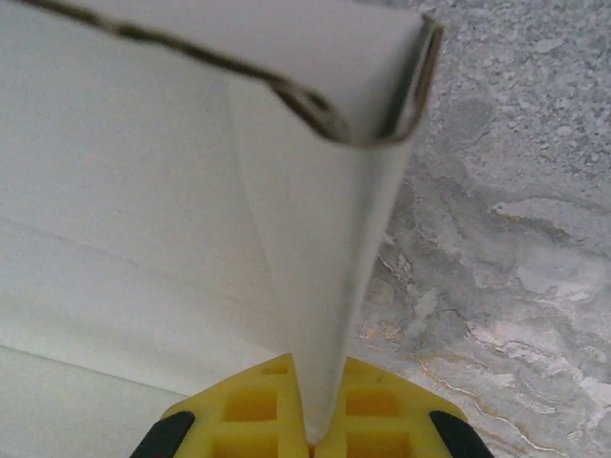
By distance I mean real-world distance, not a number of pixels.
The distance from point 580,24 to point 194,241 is 4.5 inches.
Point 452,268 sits 4.1 inches from the camera.
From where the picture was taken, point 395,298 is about 4.3 inches away.
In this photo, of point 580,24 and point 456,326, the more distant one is point 456,326.
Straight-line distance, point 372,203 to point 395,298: 1.1 inches.
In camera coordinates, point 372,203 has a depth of 4.2 inches.
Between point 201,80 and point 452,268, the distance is 3.4 inches.
